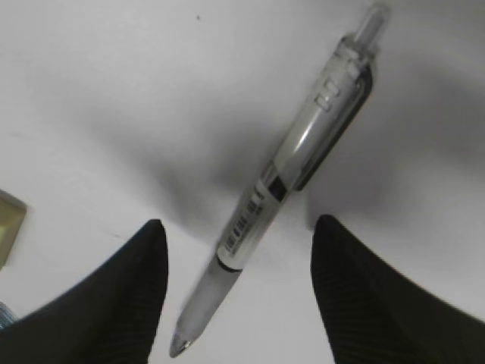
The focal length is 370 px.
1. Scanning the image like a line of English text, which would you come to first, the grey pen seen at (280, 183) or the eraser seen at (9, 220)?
the eraser
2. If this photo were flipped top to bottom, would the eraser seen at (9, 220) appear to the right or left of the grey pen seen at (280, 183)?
left
